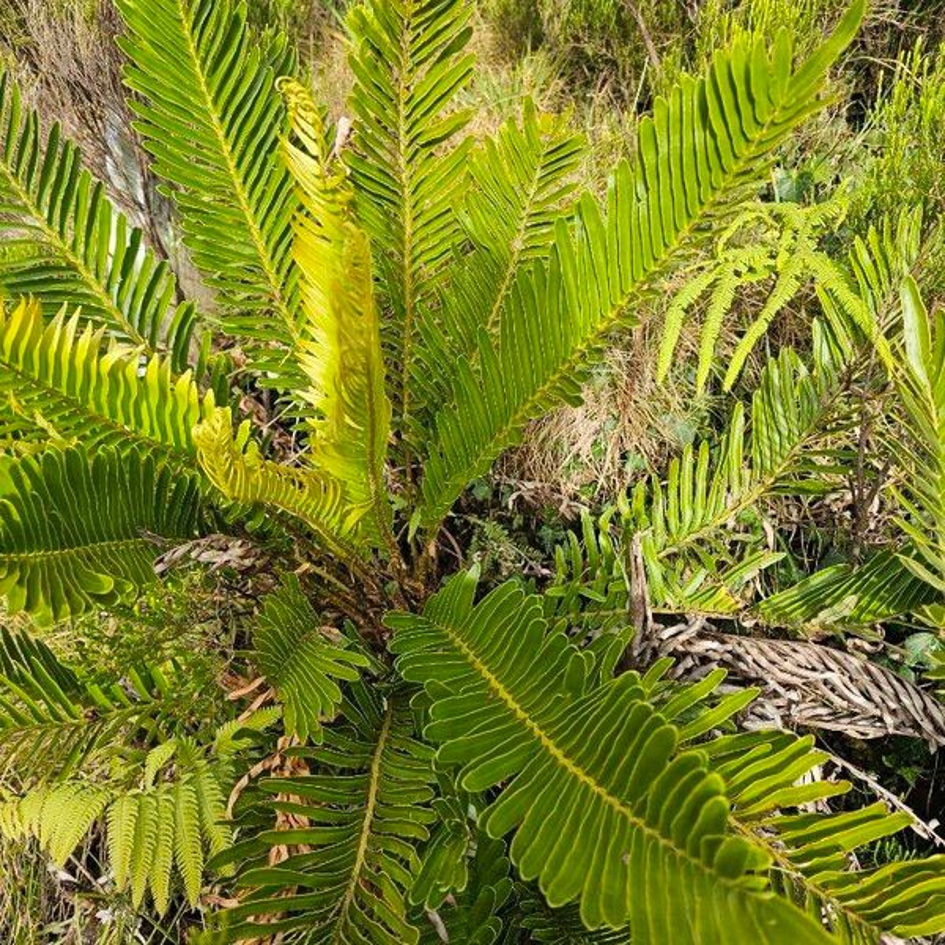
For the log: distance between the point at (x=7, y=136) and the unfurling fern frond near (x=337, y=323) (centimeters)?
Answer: approx. 61.8 centimeters
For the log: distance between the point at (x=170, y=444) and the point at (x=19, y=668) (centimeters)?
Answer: approx. 30.9 centimeters
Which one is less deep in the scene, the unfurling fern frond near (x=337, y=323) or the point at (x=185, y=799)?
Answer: the unfurling fern frond near (x=337, y=323)
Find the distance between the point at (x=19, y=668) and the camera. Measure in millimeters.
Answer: approx. 1492 millimeters
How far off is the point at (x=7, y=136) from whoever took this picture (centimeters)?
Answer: approx. 163.6 centimeters
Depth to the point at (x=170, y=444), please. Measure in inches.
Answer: approx. 61.7 inches
